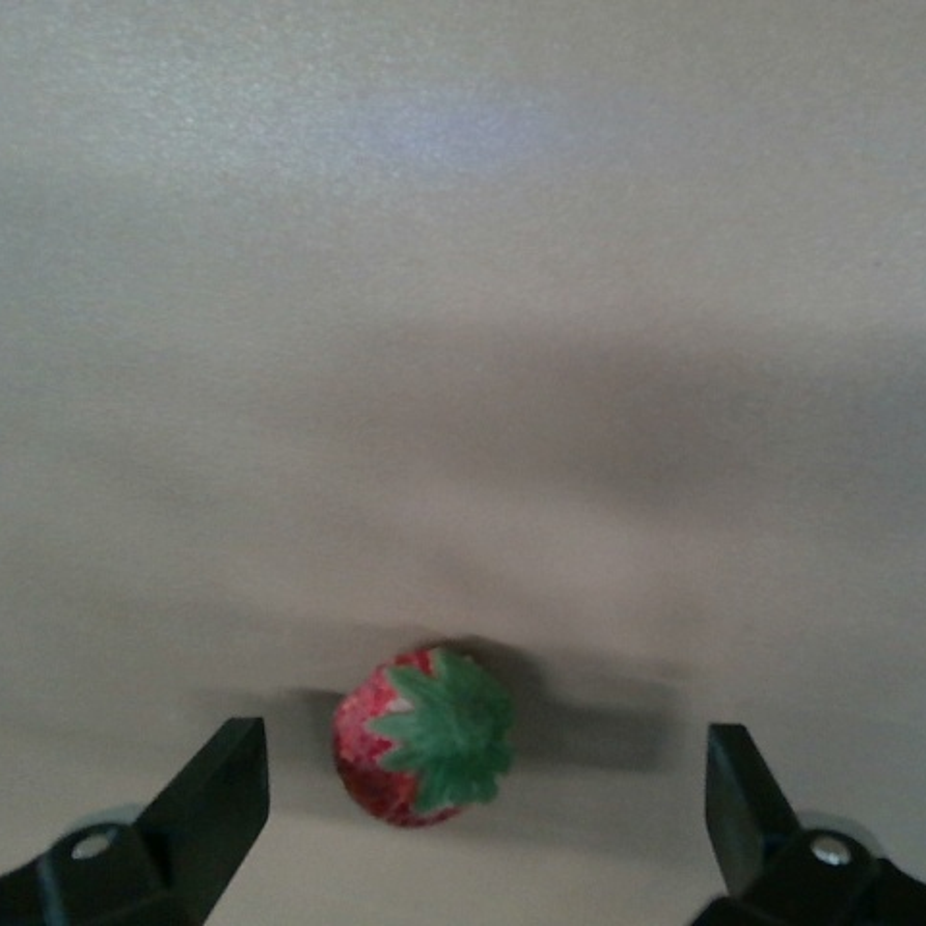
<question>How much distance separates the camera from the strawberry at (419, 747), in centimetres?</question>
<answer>About 13.4 cm.</answer>
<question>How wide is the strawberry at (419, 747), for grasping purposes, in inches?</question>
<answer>About 1.3 in.</answer>
